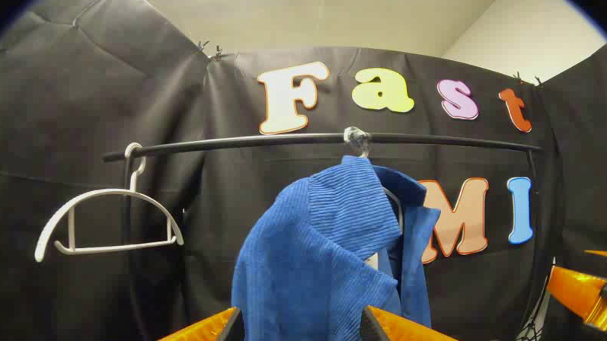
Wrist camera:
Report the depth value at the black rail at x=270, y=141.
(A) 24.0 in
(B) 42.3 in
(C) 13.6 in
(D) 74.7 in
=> C
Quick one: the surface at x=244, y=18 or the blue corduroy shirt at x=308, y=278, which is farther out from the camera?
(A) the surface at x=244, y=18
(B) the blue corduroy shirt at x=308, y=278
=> A
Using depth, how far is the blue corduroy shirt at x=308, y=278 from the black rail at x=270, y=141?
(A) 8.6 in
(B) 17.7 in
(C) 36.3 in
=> A
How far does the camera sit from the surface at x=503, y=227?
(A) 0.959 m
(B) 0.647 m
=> B
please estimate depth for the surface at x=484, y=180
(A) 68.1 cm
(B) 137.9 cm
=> A
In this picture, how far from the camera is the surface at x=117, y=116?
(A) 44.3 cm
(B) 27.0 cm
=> A
